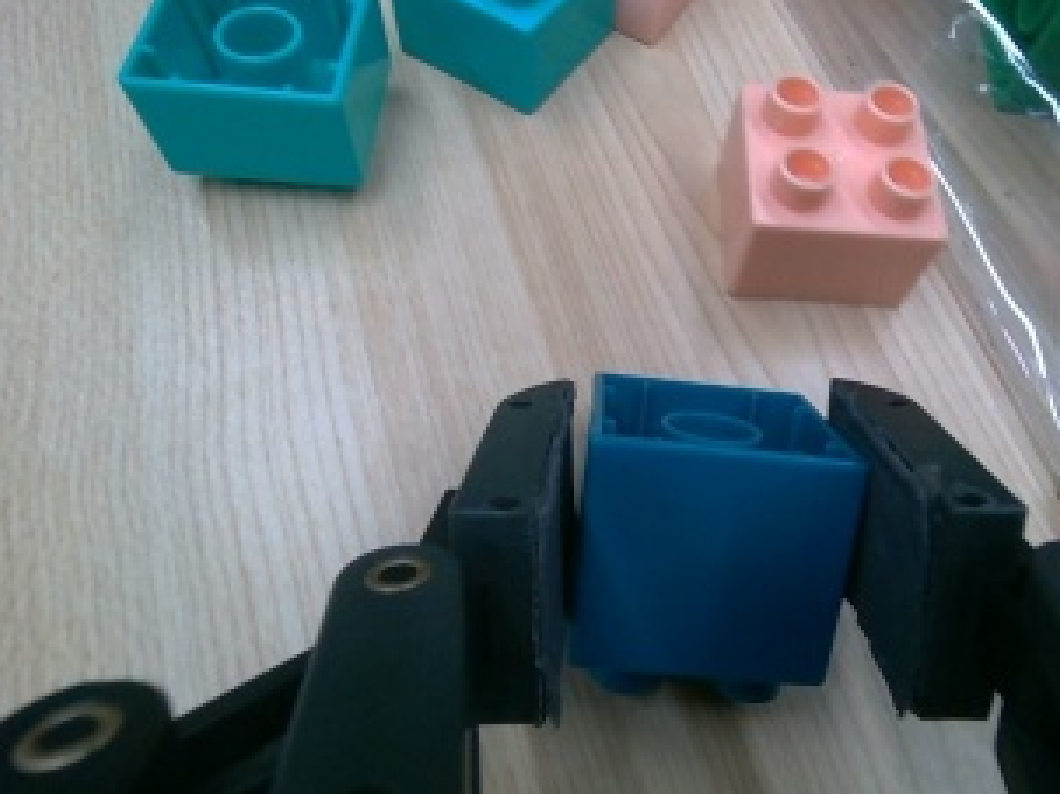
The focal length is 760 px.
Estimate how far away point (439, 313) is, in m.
0.125
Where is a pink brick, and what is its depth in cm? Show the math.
Position in the image: (830, 201)
Edge pixels: (827, 298), (841, 95)
Span in pixels = √((841 − 827)² + (298 − 95)²) = 203 px
Real span ≈ 3.4 cm
Distance = focal length × real span / span in pixels = 760 × 3.4 / 203 = 12.7 cm
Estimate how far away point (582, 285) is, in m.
0.130
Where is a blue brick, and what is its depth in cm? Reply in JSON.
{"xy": [498, 26], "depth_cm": 13.2}
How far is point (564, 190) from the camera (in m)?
0.139
